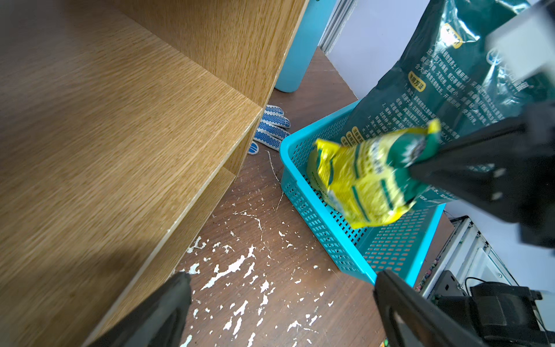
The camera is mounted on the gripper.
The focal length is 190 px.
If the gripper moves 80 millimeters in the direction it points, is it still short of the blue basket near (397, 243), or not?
yes
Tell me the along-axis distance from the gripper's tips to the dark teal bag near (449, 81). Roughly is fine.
Around 7 inches forward.
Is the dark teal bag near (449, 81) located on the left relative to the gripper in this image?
no
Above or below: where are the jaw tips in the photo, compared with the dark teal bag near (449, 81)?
In the photo, the jaw tips are below the dark teal bag near (449, 81).
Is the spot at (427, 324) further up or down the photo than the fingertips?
The spot at (427, 324) is further down in the photo.
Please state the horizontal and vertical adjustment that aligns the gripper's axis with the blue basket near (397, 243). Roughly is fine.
To center the blue basket near (397, 243) on the tool axis, the gripper moves 8 inches to the right and 7 inches down.
